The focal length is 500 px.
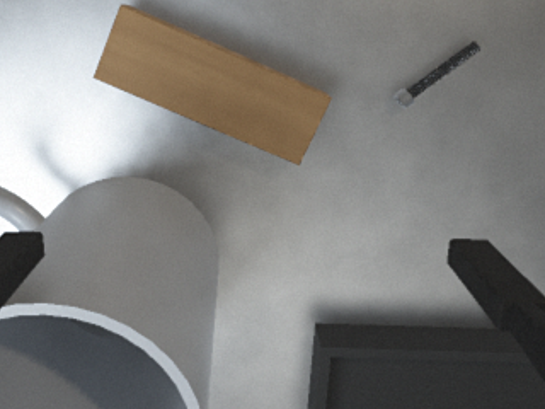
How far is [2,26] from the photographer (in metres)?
0.182

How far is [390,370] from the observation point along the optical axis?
0.248 meters

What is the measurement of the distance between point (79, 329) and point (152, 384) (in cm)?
4.7

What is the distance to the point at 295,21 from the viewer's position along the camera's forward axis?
0.189 metres

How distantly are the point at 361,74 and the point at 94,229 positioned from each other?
118 mm

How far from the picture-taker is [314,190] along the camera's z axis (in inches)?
8.51

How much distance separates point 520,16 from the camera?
19.5 cm

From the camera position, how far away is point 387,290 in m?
0.236

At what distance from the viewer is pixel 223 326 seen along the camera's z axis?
0.238 meters

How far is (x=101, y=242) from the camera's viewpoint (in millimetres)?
152

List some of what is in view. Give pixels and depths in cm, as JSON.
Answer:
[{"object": "block", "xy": [210, 84], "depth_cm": 18.2}, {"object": "tray", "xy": [511, 397], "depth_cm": 25.8}, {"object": "mug", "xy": [68, 367], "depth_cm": 20.8}, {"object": "bolt", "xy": [436, 74], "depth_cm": 19.6}]

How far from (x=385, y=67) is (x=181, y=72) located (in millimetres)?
82

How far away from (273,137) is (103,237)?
0.240ft

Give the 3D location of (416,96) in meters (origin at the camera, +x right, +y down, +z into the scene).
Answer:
(0.058, -0.044, 0.199)

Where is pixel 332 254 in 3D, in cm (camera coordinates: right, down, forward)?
(2.6, 2.1, 22.8)
